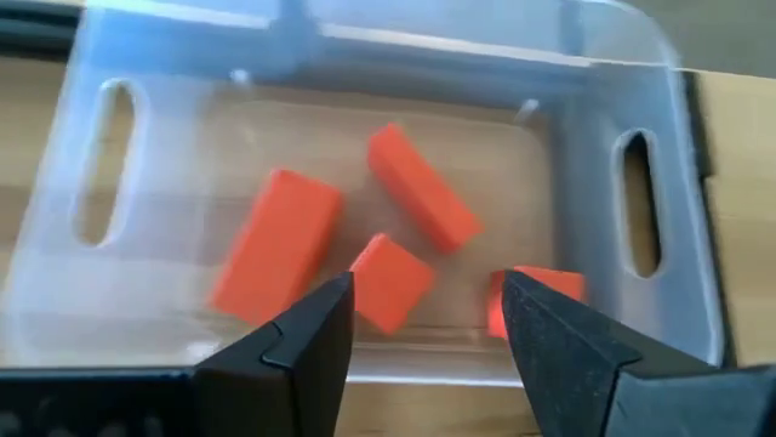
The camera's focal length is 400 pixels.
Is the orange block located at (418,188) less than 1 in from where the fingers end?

No

